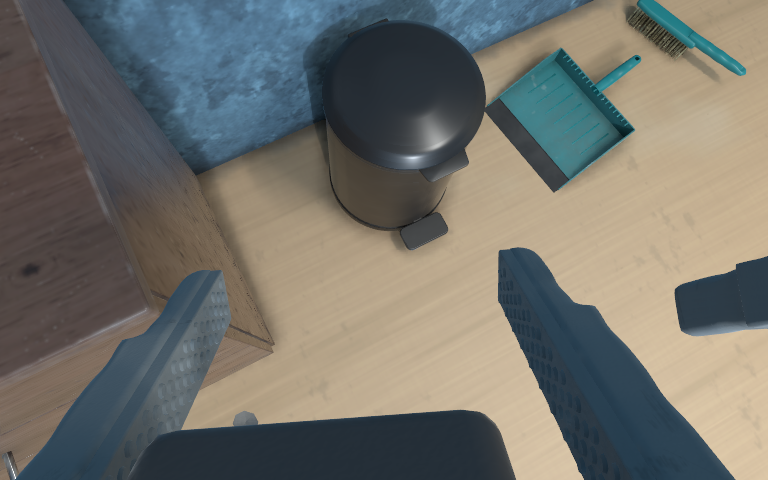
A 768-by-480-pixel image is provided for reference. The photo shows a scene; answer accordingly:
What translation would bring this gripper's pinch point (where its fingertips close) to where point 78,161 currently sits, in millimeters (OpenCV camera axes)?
(-187, -63, 186)

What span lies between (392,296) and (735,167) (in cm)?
82.3

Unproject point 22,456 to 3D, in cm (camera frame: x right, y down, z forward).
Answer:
(-45.4, 27.2, 70.3)

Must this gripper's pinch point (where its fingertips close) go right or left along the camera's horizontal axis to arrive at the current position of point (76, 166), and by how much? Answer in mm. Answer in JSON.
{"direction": "left", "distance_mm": 188}

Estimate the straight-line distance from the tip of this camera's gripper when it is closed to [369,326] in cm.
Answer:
96.0

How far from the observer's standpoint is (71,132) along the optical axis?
1.177 ft

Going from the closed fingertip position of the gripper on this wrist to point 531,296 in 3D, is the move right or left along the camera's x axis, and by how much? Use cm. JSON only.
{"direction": "right", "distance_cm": 4.2}

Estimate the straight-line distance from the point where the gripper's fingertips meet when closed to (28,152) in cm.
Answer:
29.5

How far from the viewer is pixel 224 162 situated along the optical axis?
117.4 centimetres

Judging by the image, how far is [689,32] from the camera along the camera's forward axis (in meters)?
1.251

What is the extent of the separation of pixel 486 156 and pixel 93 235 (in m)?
0.978

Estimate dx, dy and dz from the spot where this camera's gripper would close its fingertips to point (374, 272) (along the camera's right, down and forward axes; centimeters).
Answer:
(-1.3, 5.3, 97.3)

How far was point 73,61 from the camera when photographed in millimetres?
522

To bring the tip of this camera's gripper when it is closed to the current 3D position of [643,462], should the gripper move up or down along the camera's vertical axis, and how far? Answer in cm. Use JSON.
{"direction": "down", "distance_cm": 2.0}

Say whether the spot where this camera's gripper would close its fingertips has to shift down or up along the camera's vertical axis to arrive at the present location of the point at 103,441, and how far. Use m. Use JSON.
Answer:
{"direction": "down", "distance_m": 0.022}

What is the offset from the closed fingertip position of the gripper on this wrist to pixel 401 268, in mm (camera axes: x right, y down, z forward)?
(42, 45, 978)

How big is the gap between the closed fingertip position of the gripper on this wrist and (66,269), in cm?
25.1

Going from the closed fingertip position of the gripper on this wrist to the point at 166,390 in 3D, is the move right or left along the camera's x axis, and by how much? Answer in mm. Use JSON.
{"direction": "left", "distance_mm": 39}

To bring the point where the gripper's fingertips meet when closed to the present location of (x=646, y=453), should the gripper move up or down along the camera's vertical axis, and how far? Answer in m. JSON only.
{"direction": "down", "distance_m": 0.019}

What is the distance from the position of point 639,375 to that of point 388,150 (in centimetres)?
72.0
